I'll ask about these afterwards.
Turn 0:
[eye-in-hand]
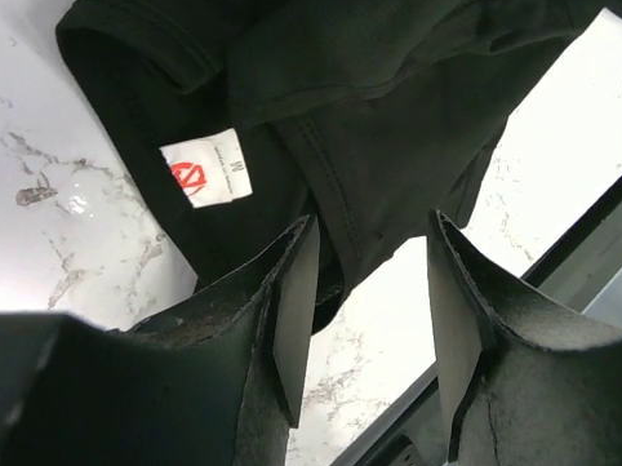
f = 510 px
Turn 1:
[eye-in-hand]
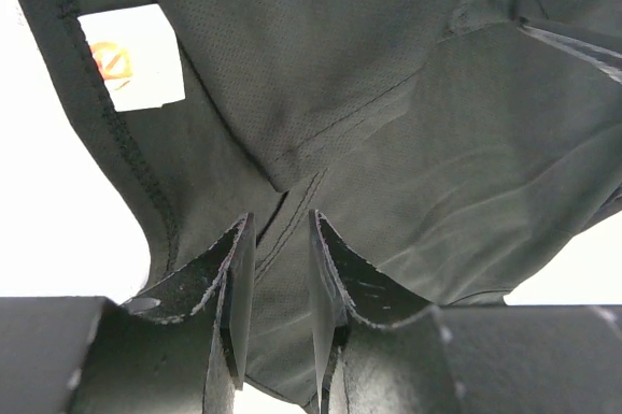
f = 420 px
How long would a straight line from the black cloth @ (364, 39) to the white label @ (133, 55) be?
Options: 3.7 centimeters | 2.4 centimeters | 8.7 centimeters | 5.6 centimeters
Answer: 8.7 centimeters
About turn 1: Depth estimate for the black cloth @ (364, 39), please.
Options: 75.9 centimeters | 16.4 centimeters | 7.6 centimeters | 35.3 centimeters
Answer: 16.4 centimeters
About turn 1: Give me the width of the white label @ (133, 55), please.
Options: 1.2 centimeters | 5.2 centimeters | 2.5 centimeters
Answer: 2.5 centimeters
